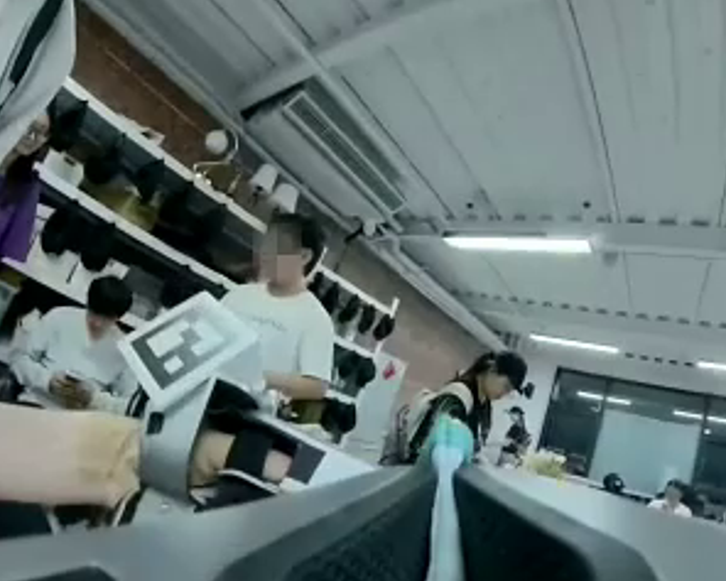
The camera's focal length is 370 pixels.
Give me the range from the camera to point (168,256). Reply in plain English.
2.05 metres from the camera.
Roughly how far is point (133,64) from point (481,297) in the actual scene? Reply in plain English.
I'd say 4.45 metres.
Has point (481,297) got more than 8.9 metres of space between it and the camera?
No.
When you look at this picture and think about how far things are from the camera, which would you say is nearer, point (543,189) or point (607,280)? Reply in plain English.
Point (543,189) is nearer.
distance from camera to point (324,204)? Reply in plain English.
Somewhere near 3.51 metres.
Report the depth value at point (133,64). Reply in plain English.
That's 2.35 metres.
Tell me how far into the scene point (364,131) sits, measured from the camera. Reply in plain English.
2.72 metres.
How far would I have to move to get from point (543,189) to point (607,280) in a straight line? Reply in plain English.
Somewhere around 1.47 metres.
